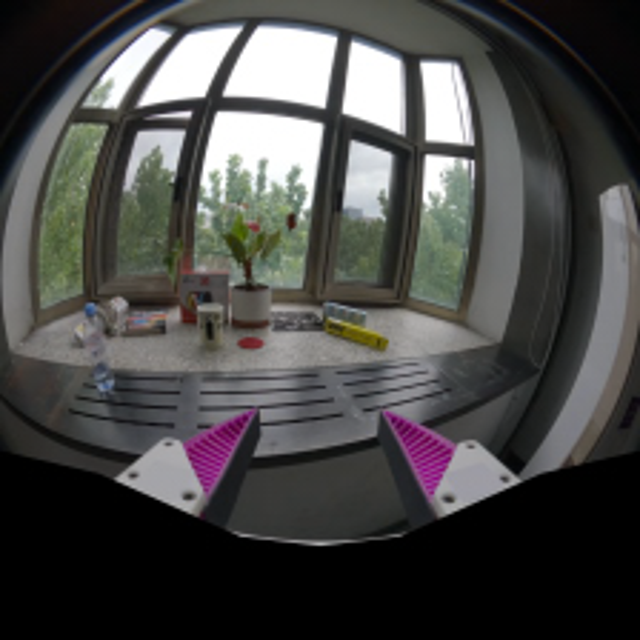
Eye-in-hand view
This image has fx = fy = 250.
which is nearer, the potted plant located at <250, 281> or point <481, 392>
Answer in a sentence. -> When the potted plant located at <250, 281> and point <481, 392> are compared by distance to the camera, the closer is point <481, 392>.
I want to know how far the grey ribbed ledge located at <315, 404> is from the camera. Answer in a sentence. -> Measured from the camera, the grey ribbed ledge located at <315, 404> is 556 millimeters away.
Is the small cup located at <212, 324> nearer than 960 millimeters to the camera or not? True or false? -> True.
Tell me the distance from the camera to point <261, 470>. Tell me briefly. -> The camera sees point <261, 470> at a depth of 425 millimeters.
How far away does point <435, 250> sit from the point where this was shot? Tell me briefly. -> The distance from the camera to point <435, 250> is 1464 millimeters.
